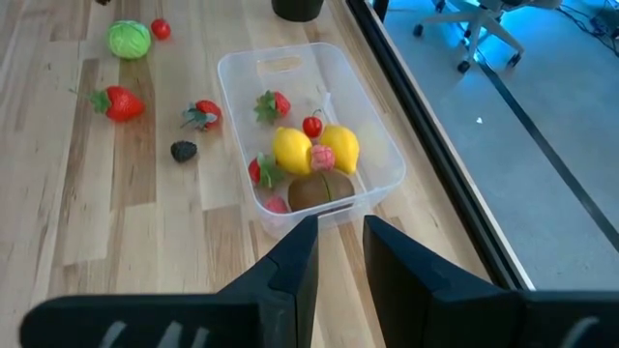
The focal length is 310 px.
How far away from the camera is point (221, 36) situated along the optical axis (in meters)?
0.461

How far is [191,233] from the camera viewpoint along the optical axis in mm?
307

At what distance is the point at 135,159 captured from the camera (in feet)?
1.121

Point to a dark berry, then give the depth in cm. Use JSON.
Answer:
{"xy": [182, 150], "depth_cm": 33.5}

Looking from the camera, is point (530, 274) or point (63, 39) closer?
point (63, 39)

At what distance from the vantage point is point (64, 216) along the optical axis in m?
0.300

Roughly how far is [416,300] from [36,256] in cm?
34.9

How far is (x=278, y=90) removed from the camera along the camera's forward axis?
0.413m

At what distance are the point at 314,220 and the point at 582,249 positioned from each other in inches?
66.94

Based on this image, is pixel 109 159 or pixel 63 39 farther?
pixel 63 39

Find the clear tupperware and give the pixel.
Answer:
(309,135)

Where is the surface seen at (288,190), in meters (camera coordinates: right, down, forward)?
(-0.026, 0.015, 0.316)

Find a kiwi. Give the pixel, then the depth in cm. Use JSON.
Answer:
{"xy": [319, 189], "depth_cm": 30.3}

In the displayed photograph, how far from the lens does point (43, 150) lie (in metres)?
0.333

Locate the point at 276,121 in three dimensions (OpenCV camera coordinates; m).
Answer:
(-0.047, -0.068, 0.388)

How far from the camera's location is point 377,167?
0.346 meters

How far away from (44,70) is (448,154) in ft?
1.670

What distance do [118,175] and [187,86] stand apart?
143 mm

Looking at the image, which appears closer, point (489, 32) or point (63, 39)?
point (63, 39)

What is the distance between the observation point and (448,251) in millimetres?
330
